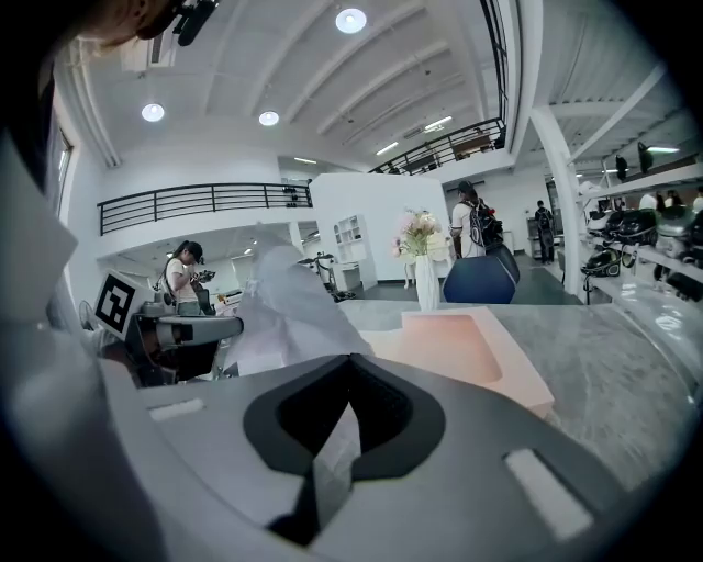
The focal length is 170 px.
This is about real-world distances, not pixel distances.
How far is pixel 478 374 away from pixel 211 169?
6314 millimetres

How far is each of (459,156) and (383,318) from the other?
17.405 feet

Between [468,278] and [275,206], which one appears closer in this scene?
[468,278]

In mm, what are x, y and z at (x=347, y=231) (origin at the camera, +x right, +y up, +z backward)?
(-76, 1199, -4471)

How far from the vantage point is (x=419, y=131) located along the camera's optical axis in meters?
5.141

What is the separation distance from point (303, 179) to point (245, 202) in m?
2.578

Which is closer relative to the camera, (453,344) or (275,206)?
(453,344)

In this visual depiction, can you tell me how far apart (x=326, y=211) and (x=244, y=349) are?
17.171 ft

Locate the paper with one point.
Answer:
(279, 307)

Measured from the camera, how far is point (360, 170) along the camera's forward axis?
6704 mm

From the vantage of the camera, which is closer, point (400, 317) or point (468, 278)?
point (400, 317)

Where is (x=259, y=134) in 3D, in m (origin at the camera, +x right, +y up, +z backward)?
(-3.124, 4.848, -4.301)

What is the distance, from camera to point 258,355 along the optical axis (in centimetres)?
18.8

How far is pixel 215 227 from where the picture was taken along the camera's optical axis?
3.615m

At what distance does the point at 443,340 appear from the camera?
0.355m

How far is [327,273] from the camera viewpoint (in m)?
4.959

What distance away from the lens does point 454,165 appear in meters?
3.423

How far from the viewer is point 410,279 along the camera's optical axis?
3464mm
